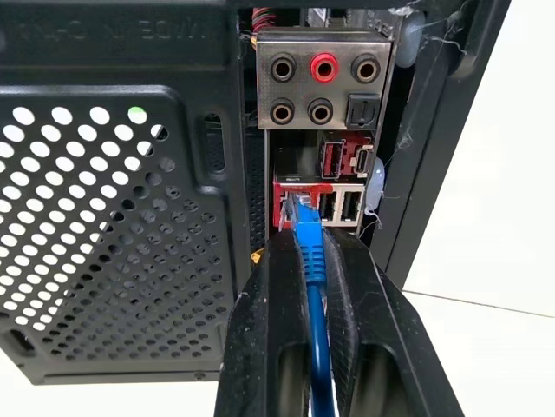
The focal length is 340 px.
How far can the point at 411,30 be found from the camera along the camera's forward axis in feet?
0.291

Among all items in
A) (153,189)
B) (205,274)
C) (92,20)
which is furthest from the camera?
(205,274)

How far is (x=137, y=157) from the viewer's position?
0.107 meters

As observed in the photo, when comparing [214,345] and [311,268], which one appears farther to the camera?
[214,345]

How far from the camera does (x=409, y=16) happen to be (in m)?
0.087

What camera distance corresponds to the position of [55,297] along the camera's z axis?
143 mm

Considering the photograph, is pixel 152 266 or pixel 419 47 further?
pixel 152 266

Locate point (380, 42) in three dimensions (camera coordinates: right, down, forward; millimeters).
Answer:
(28, -45, 92)

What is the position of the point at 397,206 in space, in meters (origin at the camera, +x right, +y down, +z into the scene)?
(0.044, -0.001, 0.123)

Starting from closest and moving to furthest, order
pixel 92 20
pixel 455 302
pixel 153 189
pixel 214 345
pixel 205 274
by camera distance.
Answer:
pixel 92 20, pixel 153 189, pixel 205 274, pixel 214 345, pixel 455 302

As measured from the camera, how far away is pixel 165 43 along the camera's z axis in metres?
0.086

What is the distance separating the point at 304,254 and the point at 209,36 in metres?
0.062

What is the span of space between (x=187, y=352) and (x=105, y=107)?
13.1 cm

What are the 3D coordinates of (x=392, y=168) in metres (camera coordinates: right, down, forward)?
(0.039, -0.014, 0.114)

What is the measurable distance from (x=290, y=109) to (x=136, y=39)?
4.5 cm

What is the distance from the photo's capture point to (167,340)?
16.9 centimetres

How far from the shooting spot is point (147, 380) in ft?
0.628

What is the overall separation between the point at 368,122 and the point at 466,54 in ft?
0.100

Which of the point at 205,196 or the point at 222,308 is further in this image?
the point at 222,308

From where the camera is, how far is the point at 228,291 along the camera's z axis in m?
0.150

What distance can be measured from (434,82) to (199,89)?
66mm

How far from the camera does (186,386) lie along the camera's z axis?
0.193 metres

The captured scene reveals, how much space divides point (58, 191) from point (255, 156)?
66mm
